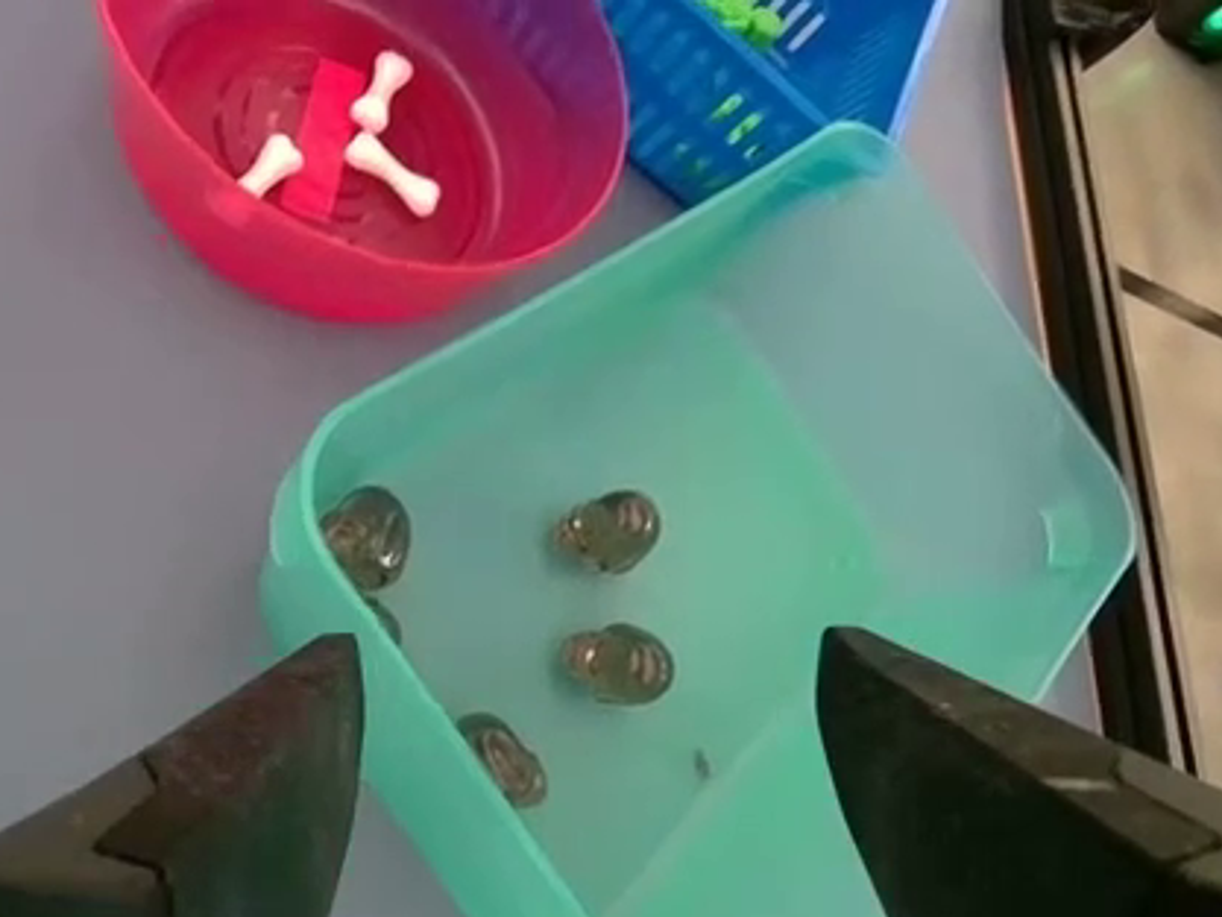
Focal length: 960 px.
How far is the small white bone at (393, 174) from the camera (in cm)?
22.6
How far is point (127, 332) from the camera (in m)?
0.201
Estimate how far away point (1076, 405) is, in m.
0.350
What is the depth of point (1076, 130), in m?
0.385
